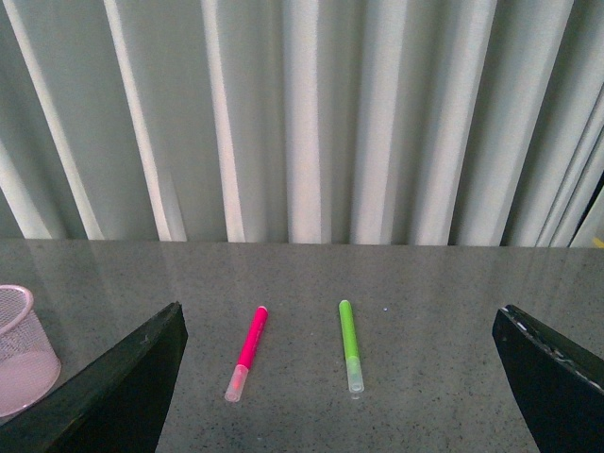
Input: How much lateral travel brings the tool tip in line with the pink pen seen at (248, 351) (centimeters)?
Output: Left by 7.0 cm
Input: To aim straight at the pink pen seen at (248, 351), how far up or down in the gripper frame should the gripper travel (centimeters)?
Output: Down by 26.4 cm
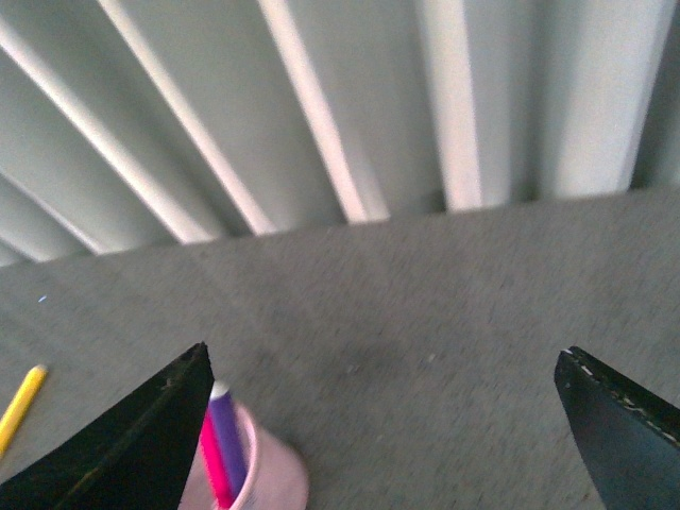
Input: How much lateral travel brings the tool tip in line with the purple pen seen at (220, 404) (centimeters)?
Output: Left by 8.6 cm
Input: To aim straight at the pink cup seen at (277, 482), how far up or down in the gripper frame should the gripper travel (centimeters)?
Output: Down by 21.1 cm
